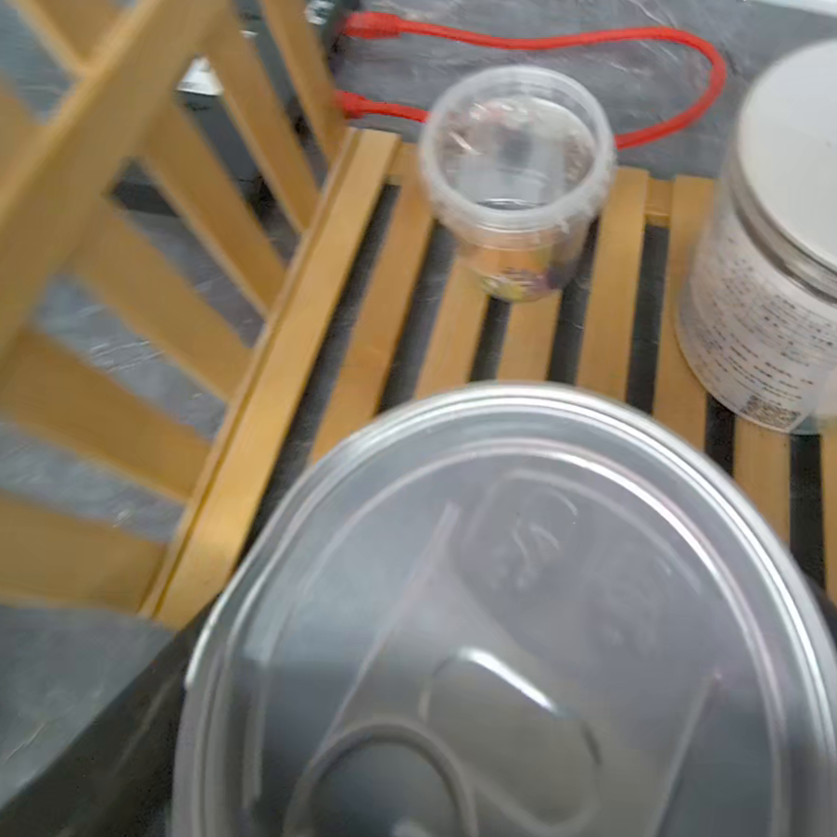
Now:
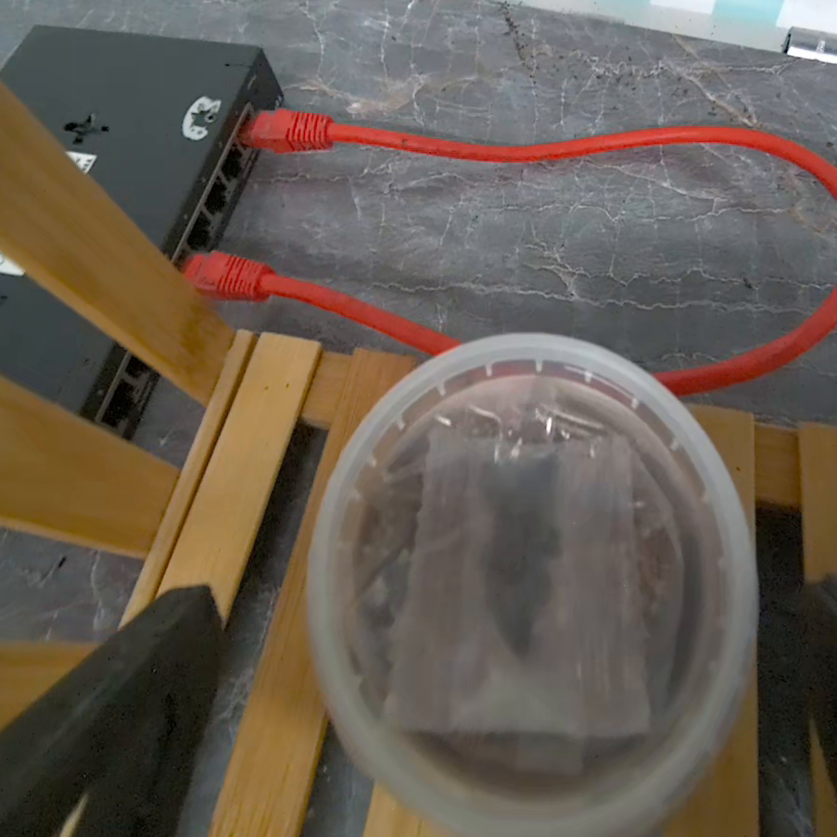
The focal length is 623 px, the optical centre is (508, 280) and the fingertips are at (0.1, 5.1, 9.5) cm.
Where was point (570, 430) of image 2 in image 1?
[539, 114]
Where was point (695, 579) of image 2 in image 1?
[590, 156]
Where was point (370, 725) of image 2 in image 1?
[453, 191]
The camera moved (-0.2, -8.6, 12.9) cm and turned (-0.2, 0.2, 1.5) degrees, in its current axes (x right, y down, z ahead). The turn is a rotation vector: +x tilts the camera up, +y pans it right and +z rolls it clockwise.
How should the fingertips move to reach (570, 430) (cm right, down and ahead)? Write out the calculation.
Same point in image 1: (539, 114)
Lens distortion: small, but non-square pixels can throw off triangulation
Depth ≈ 10.9 cm
Right of the camera ≈ 1.1 cm
Down from the camera ≈ 2.4 cm
From the fingertips = (right, down, depth) - fingertips = (1.1, 2.4, 10.9) - (0.1, 5.1, 9.5) = (1.0, -2.7, 1.4) cm
Between the fingers? no
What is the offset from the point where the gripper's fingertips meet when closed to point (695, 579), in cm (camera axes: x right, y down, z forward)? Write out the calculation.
Same point in image 1: (590, 156)
Lens distortion: small, but non-square pixels can throw off triangulation
Depth ≈ 9.7 cm
Right of the camera ≈ 2.9 cm
Down from the camera ≈ 4.4 cm
From the fingertips = (right, down, depth) - fingertips = (2.9, 4.4, 9.7) - (0.1, 5.1, 9.5) = (2.8, -0.7, 0.2) cm
Between the fingers? maybe
